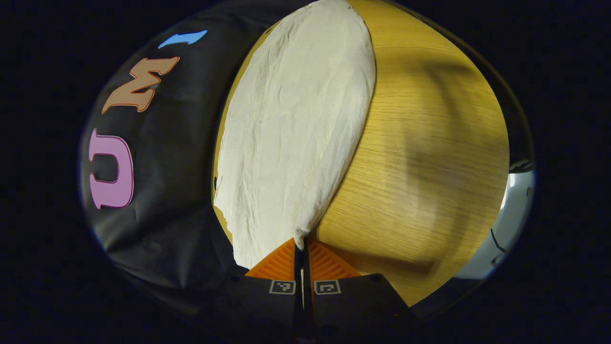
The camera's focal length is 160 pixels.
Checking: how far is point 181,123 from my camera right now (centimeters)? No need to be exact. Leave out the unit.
38

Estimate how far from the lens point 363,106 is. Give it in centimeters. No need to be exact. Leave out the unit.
9

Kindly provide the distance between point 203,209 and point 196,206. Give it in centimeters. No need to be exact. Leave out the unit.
4

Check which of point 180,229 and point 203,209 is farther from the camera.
point 203,209

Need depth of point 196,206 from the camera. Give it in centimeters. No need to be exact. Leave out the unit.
50

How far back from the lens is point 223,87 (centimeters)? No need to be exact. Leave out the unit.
47

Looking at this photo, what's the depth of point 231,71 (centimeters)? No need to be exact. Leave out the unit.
46

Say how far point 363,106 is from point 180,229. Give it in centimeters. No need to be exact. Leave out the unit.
69

